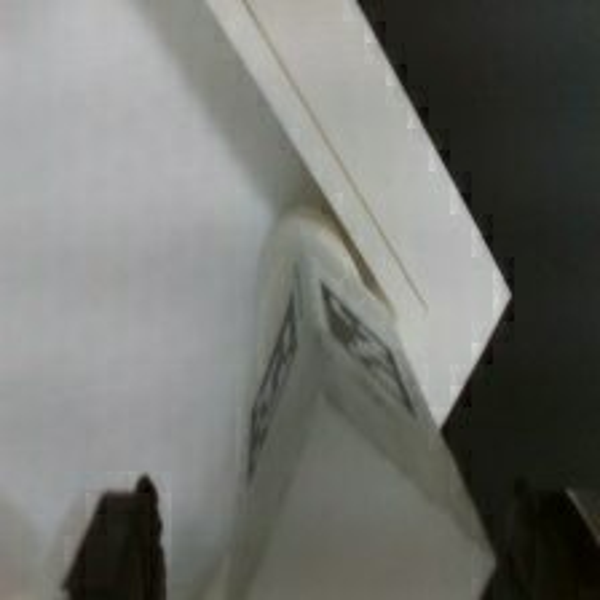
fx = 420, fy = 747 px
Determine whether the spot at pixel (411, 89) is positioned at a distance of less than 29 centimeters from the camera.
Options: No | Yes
Yes
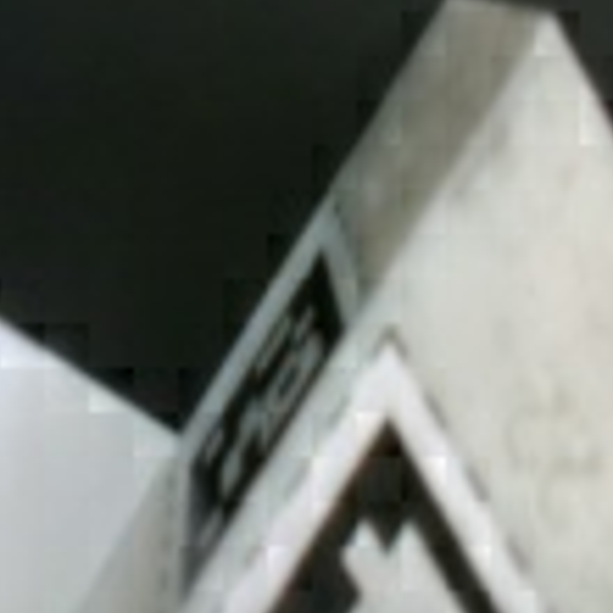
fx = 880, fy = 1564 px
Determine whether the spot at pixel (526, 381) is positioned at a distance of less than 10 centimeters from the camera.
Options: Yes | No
Yes
